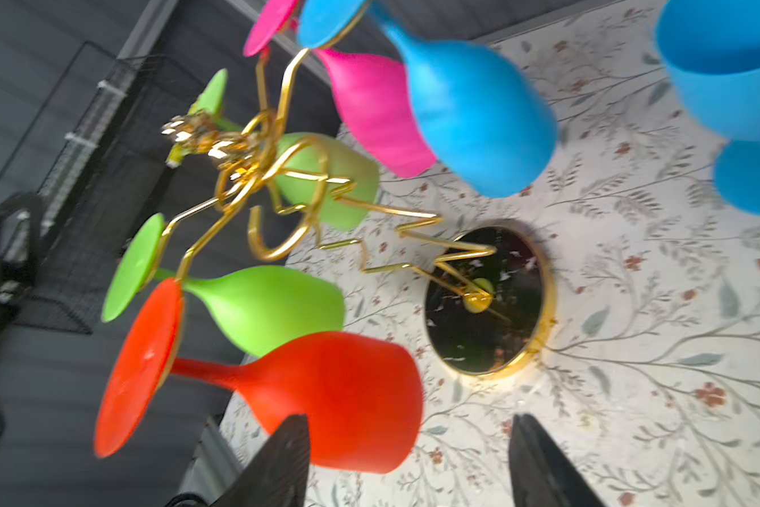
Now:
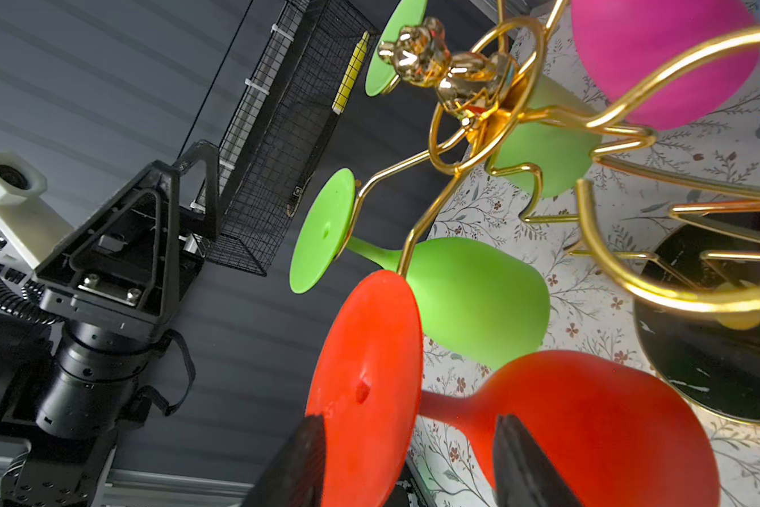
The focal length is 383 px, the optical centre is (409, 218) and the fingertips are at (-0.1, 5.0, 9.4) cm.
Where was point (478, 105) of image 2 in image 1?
[245, 165]
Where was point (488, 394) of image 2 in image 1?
[258, 365]
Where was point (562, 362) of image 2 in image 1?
[316, 337]
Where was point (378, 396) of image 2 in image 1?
[150, 359]
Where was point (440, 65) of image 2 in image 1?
[210, 139]
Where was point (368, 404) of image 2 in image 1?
[144, 368]
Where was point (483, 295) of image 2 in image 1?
[287, 307]
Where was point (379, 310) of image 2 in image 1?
[163, 307]
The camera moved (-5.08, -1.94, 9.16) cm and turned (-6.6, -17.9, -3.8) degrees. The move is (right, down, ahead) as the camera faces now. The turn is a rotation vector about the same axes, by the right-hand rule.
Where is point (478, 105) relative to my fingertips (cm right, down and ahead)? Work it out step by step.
Match in image 1: (245, 165)
Lens distortion: small
With the camera's turn undone = (245, 165) rotated by (6.6, 17.9, 3.8) degrees = (376, 118)
Parallax in x = 376 - 478 = -102 px
Pixels from centre = 376 - 409 = -33 px
Depth = (focal length · move right - pixels from centre · move ahead) / parallax = (383 · (-5.08) - (-33) · 9.16) / (-102) = (-1945.64 - (-302.28)) / (-102) = -1643.36 / (-102) = 16.1 cm
Right of the camera ≈ 2.9 cm
Down from the camera ≈ -4.5 cm
From the fingertips = (right, down, depth) - fingertips = (2.9, -4.5, 16.1) - (-0.1, 5.0, 9.4) = (3.0, -9.5, 6.7) cm
Would closing now pinch that exact spot? no
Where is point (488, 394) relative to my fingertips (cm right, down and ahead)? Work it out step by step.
Match in image 1: (258, 365)
Lens distortion: small
With the camera's turn undone = (258, 365) rotated by (6.6, 17.9, 3.8) degrees = (381, 302)
Parallax in x = 381 - 488 = -107 px
Pixels from centre = 381 - 409 = -28 px
Depth = (focal length · move right - pixels from centre · move ahead) / parallax = (383 · (-5.08) - (-28) · 9.16) / (-107) = (-1945.64 - (-256.48)) / (-107) = -1689.16 / (-107) = 15.8 cm
Right of the camera ≈ 3.3 cm
Down from the camera ≈ 6.8 cm
From the fingertips = (right, down, depth) - fingertips = (3.3, 6.8, 15.8) - (-0.1, 5.0, 9.4) = (3.4, 1.8, 6.4) cm
Would closing now pinch that exact spot? no
